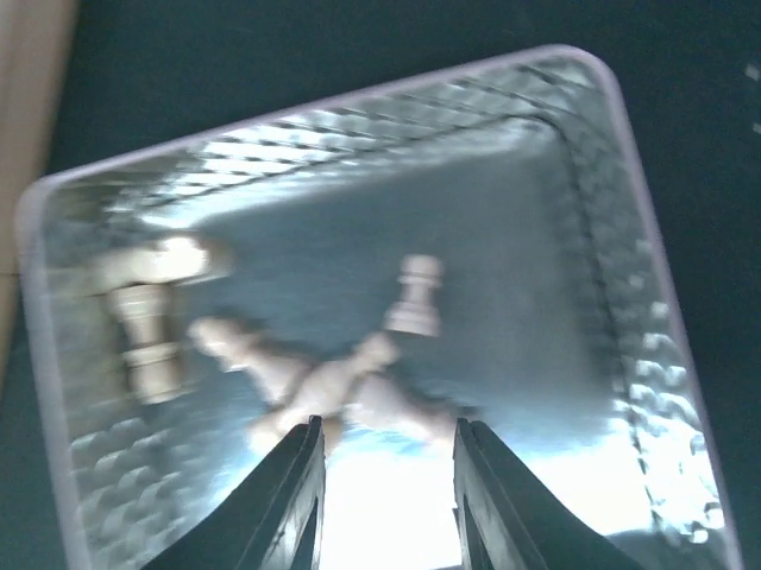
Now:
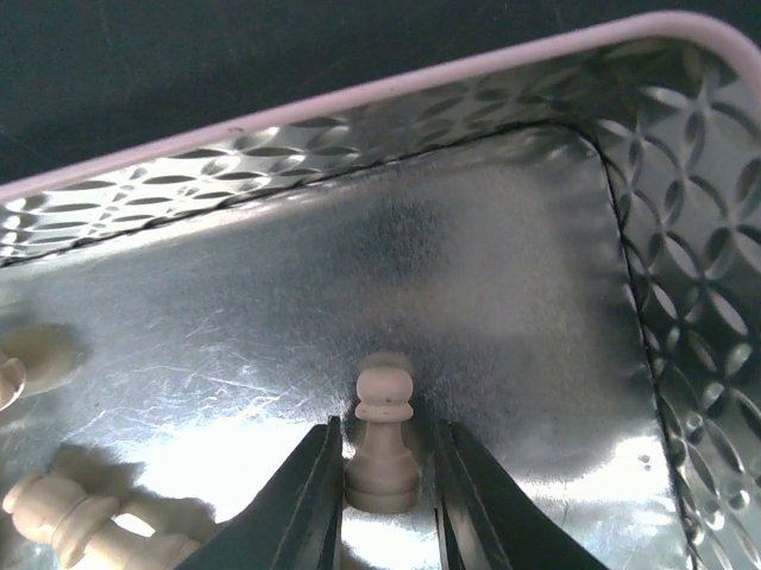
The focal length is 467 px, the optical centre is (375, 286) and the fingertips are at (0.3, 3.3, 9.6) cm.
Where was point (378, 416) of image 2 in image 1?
[414, 280]
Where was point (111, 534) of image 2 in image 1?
[260, 348]
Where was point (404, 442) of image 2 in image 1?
[431, 302]
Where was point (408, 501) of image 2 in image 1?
[432, 333]
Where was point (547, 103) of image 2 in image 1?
[522, 100]
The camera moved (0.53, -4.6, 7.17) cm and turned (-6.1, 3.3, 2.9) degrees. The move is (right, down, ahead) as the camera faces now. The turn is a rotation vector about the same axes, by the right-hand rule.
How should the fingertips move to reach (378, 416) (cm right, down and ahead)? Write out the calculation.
Match in image 1: (414, 280)
Lens distortion: small
Corrected for the turn = (414, 280) rotated by (6.1, -3.3, -2.9) degrees = (386, 229)
Shift in y = 229 − 416 = -187 px
Pixels from centre = 229 − 286 = -57 px
Depth = (focal length × move down − pixels from centre × move ahead) ÷ shift = (467 × (-4.6) − (-57) × 7.17) ÷ (-187) = (-2148.2 − (-408.69)) ÷ (-187) = -1739.51 ÷ (-187) = 9.3 cm
Right of the camera = (x − centre x) × depth ÷ focal length = (378 − 375) × 9.3 ÷ 467 = 0.1 cm
Down from the camera = (y − centre y) × depth ÷ focal length = (416 − 286) × 9.3 ÷ 467 = 2.6 cm
Offset = (right, down, depth) − fingertips = (0.1, 2.6, 9.3) − (0.3, 3.3, 9.6) = (-0.2, -0.7, -0.3) cm
Is that point where the fingertips would close? yes
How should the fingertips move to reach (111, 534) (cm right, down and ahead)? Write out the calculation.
Match in image 1: (260, 348)
Lens distortion: small
Corrected for the turn = (260, 348) rotated by (6.1, -3.3, -2.9) degrees = (234, 305)
Shift in y = 305 − 534 = -229 px
Pixels from centre = 305 − 286 = 19 px
Depth = (focal length × move down − pixels from centre × move ahead) ÷ shift = (467 × (-4.6) − 19 × 7.17) ÷ (-229) = (-2148.2 − 136.23) ÷ (-229) = -2284.43 ÷ (-229) = 10.0 cm
Right of the camera ≈ -5.8 cm
Down from the camera ≈ 5.4 cm
Offset = (right, down, depth) − fingertips = (-5.8, 5.4, 10.0) − (0.3, 3.3, 9.6) = (-6.1, 2.1, 0.4) cm
Is that point where the fingertips would close? no
